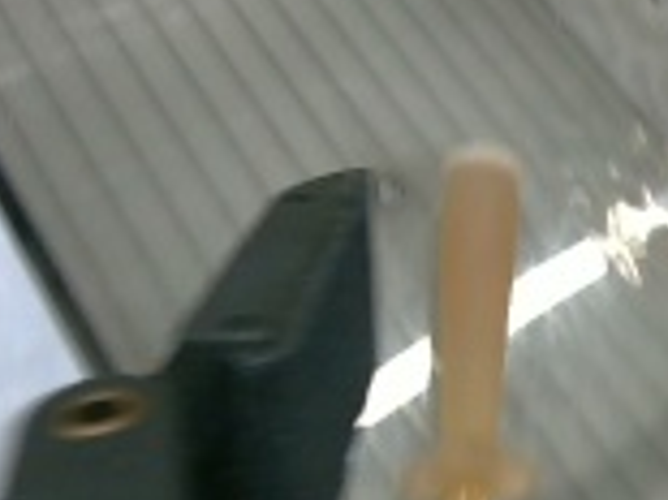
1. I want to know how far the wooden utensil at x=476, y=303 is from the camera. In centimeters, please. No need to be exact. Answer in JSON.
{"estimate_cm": 22}
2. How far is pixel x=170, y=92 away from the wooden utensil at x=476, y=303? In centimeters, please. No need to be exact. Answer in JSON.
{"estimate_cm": 9}
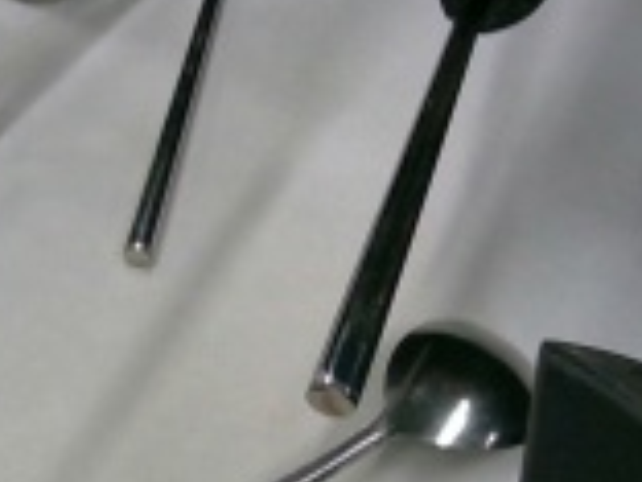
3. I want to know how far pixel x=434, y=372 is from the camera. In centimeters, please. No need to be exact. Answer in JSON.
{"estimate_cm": 22}
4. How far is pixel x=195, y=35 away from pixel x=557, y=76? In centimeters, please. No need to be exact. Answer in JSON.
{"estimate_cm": 12}
